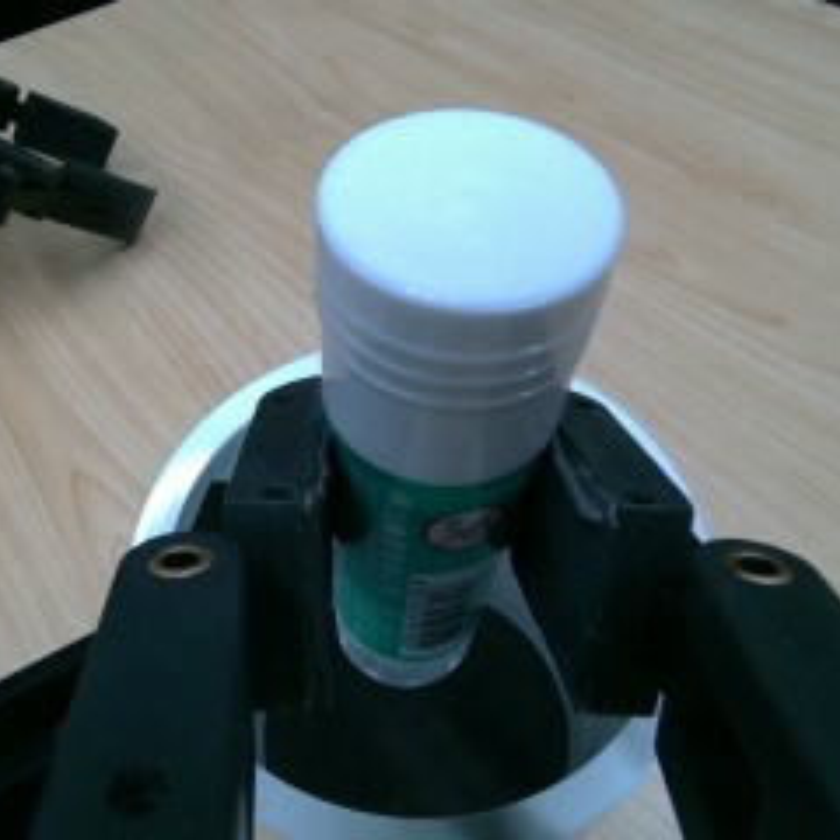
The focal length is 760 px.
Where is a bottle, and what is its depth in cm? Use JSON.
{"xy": [470, 201], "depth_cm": 6.8}
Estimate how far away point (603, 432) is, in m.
0.089
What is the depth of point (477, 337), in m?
0.063
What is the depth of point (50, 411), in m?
0.262
